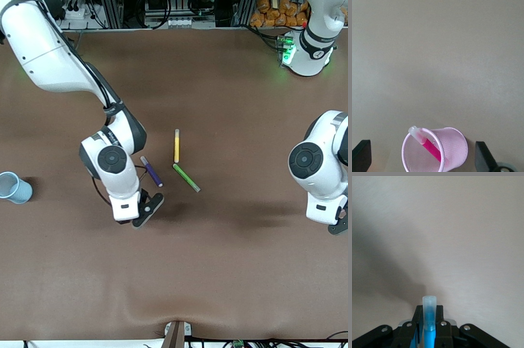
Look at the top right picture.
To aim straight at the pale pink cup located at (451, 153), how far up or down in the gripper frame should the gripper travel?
7.0 cm down
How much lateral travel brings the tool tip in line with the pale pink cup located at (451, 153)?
4.0 cm right
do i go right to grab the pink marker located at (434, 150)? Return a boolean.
true
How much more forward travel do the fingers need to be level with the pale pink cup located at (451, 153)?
13.7 cm
